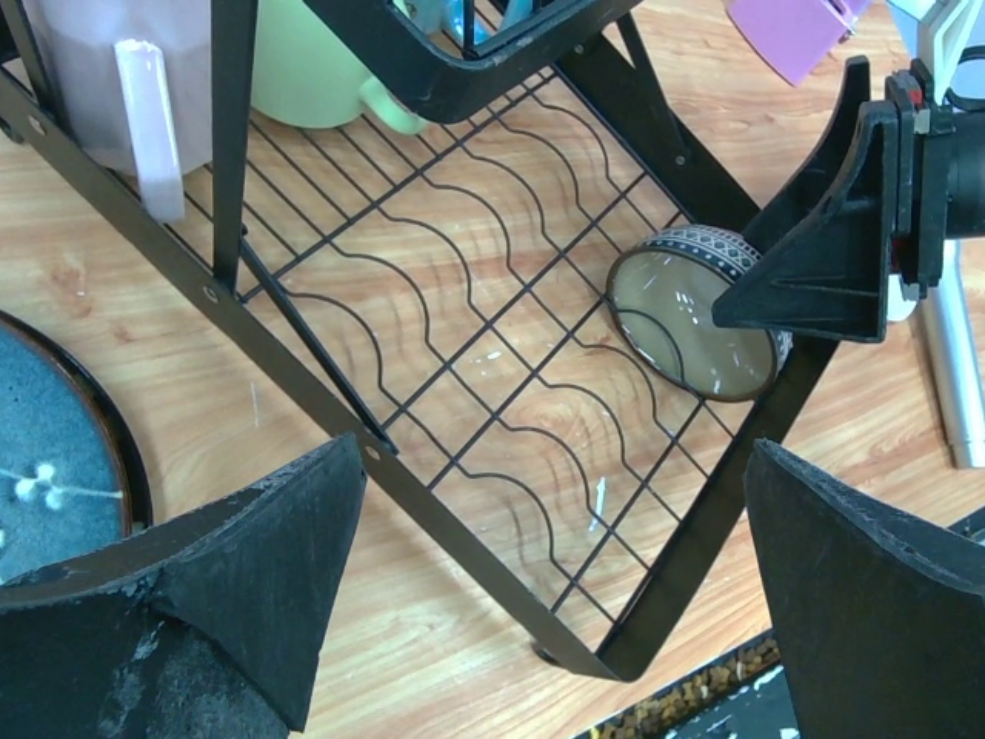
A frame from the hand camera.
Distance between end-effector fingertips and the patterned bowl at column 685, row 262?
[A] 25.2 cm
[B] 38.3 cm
A

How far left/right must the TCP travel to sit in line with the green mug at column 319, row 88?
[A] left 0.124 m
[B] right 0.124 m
A

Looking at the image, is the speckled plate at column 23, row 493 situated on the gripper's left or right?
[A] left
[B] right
A

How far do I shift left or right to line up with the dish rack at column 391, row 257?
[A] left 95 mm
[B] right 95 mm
A

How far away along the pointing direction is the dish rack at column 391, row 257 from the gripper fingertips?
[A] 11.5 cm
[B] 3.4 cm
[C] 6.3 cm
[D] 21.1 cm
D

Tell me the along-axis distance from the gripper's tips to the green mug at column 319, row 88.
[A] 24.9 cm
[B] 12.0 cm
A

